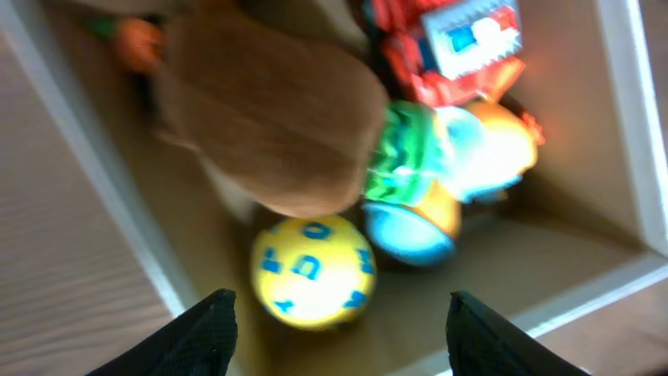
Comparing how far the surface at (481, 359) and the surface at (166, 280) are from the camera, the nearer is the surface at (481, 359).
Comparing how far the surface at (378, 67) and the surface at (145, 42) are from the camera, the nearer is the surface at (145, 42).
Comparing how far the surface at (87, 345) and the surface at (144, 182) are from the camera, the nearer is the surface at (144, 182).
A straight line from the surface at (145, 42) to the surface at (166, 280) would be 10 cm long.
